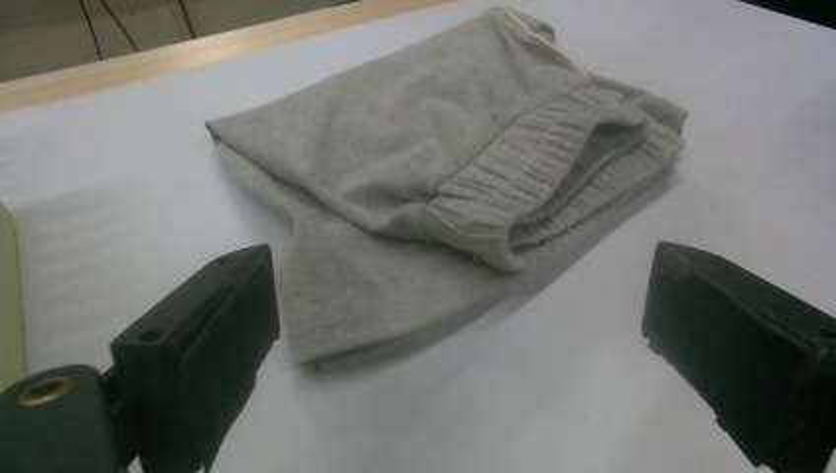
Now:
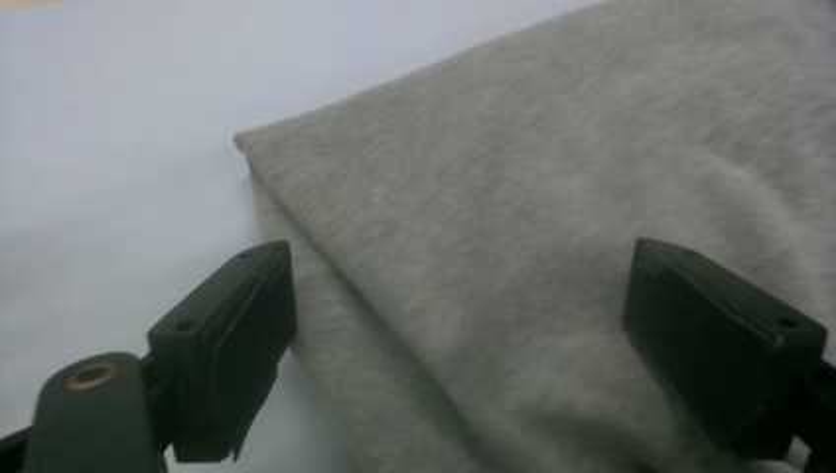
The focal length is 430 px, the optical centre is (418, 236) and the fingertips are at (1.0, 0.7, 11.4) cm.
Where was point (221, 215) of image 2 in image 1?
[200, 169]
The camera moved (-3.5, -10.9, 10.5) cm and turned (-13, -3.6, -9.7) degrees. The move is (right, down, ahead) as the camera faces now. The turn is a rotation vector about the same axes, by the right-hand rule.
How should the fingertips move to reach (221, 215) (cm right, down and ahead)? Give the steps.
Match in image 1: (200, 169)
Lens distortion: small
Corrected for the turn = (200, 169) rotated by (13, 3.6, 9.7) degrees = (242, 31)
Shift in y = 31 − 215 = -184 px
Pixels from centre = 31 − 236 = -205 px
Depth = (focal length × move down − pixels from centre × move ahead) / shift = (430 × (-10.9) − (-205) × 10.5) / (-184) = (-4687 − (-2152.5)) / (-184) = -2534.5 / (-184) = 13.8 cm
Right of the camera = (x − centre x) × depth / focal length = (221 − 418) × 13.8 / 430 = -6.3 cm
Down from the camera = (y − centre y) × depth / focal length = (215 − 236) × 13.8 / 430 = -0.7 cm
From the fingertips = (right, down, depth) − fingertips = (-6.3, -0.7, 13.8) − (1.0, 0.7, 11.4) = (-7.3, -1.4, 2.4) cm
Between the fingers? no
